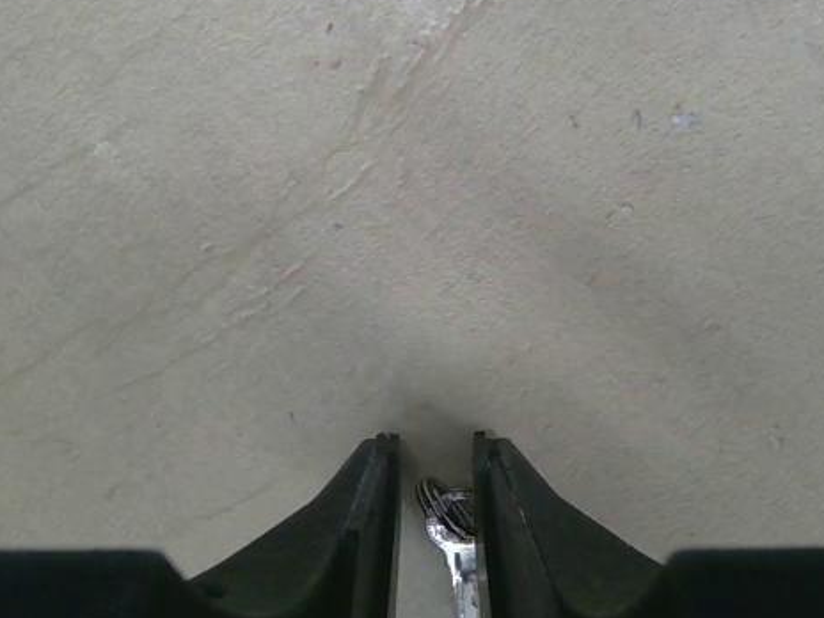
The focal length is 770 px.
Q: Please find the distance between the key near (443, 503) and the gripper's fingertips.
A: Roughly 15 millimeters.
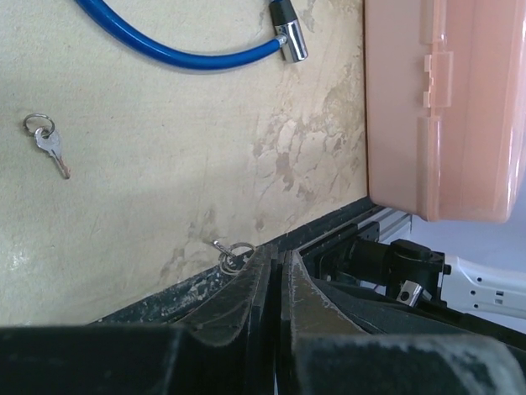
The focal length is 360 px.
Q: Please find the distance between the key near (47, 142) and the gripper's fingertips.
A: Roughly 168 millimeters.
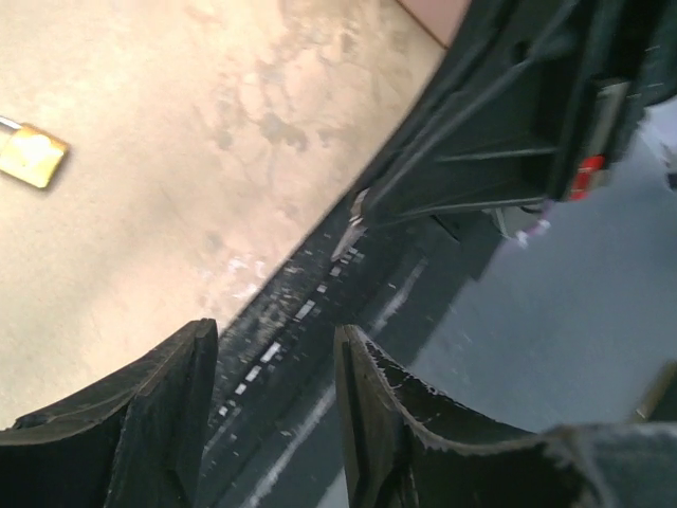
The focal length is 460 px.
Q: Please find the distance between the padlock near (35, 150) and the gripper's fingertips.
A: Roughly 256 millimeters.
